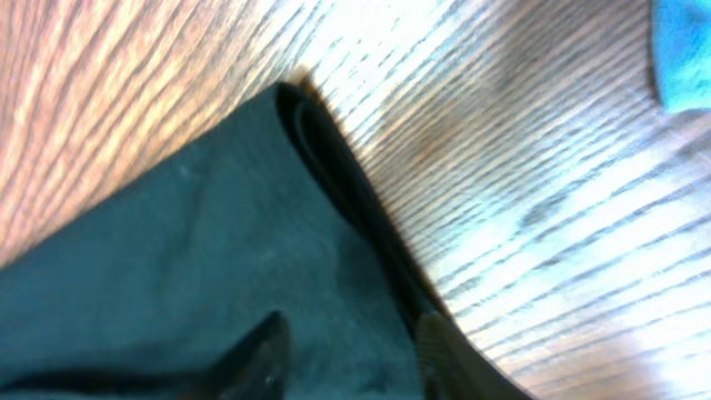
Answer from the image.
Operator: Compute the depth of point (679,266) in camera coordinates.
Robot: 11.5 centimeters
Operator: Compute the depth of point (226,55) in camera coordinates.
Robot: 12.1 centimeters
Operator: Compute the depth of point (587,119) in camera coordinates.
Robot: 10.1 centimeters
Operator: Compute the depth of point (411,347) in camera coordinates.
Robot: 15.6 centimeters
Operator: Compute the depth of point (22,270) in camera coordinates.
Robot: 21.4 centimeters
